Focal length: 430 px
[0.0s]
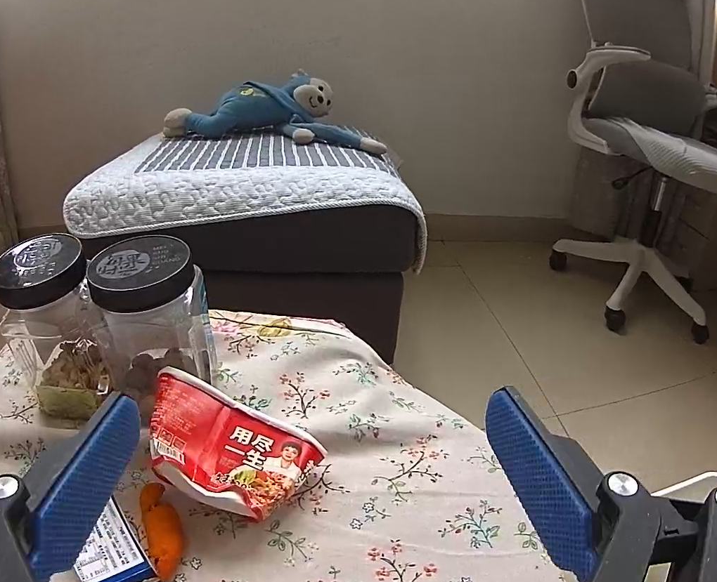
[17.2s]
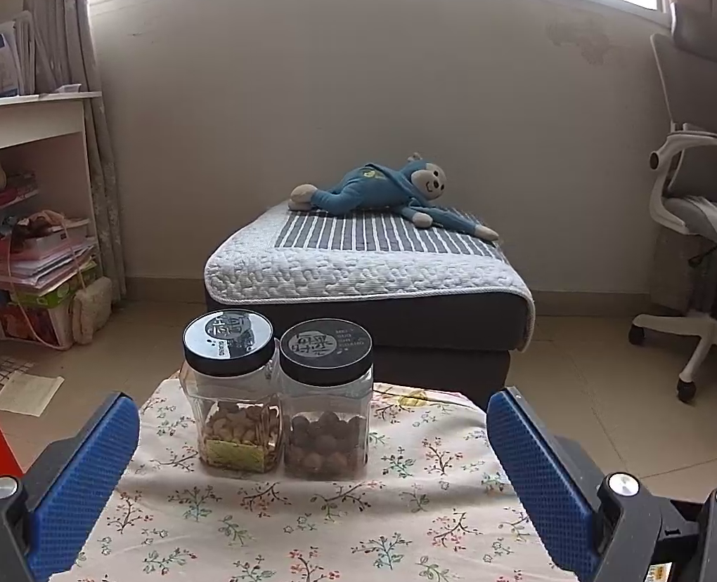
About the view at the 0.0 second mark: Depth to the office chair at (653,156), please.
78.6 centimetres

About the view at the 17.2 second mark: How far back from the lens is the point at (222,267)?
72.8 centimetres

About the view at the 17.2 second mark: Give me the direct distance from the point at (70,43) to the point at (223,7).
48.0 centimetres

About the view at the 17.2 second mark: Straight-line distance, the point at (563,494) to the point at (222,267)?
71.3 centimetres

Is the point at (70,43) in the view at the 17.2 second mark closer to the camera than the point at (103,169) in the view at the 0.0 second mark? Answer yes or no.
no

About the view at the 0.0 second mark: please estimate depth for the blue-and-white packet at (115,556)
23.1 centimetres

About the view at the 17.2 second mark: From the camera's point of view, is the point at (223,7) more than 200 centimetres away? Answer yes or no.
no

